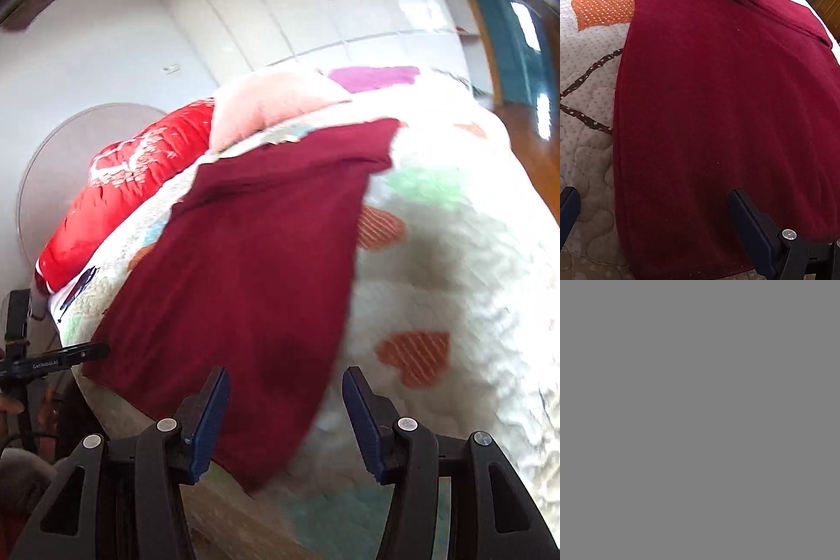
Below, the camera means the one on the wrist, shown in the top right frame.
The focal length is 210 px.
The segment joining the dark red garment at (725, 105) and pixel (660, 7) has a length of 131 mm.
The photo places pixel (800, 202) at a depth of 148 mm.
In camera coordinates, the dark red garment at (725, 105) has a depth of 157 mm.
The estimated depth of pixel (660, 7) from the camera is 189 mm.
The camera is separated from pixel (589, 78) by 131 mm.
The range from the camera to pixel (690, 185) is 121 mm.
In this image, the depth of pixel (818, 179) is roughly 167 mm.
